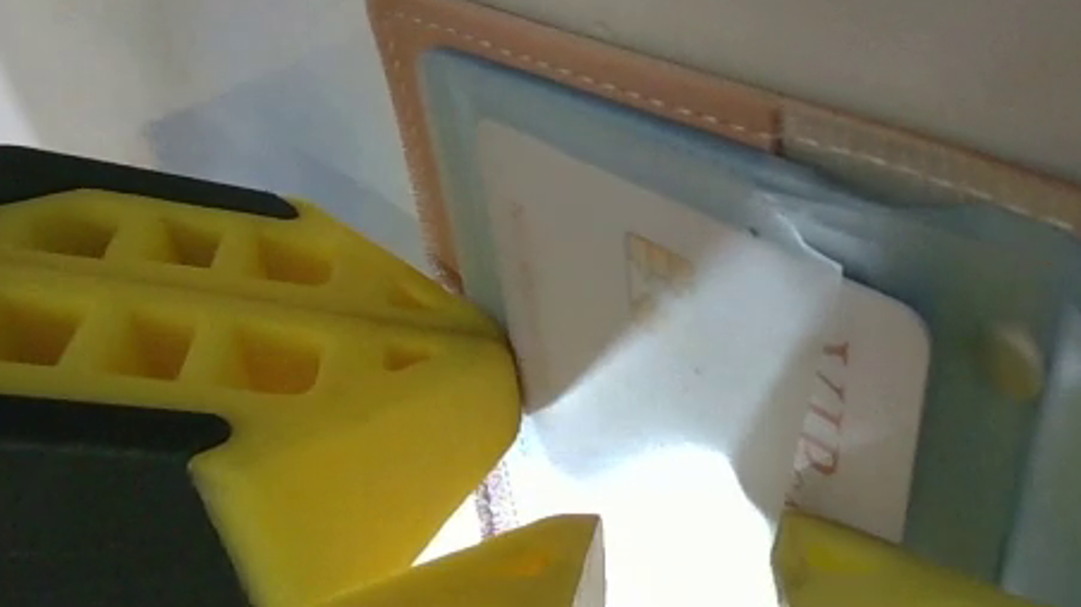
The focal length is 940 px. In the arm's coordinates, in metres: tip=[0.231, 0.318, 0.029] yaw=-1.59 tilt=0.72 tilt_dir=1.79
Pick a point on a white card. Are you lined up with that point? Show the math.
White card: at (694, 366)
Where the gripper would land if lowered straight down: (720, 515)
Offset right in the image ≈ -0.006 m
Offset up in the image ≈ 0.017 m
Image right, in the arm's axes = (cos(yaw), sin(yaw)) = (cos(-1.59), sin(-1.59)) = (-0.019, -1.000)
Image up, in the arm's axes = (-sin(yaw), cos(yaw)) = (1.000, -0.019)
Move = offset right * image right + offset up * image up = -0.006 * (-0.019, -1.000) + 0.017 * (1.000, -0.019) = (0.017, 0.006) m
New position = tip + move = (0.231, 0.318) + (0.017, 0.006) = (0.248, 0.324) m
Distance to move = sqrt(0.017^2 + 0.006^2) = 0.018 m
Lined up (within 0.02 m)? 0.018 < 0.02, so yes
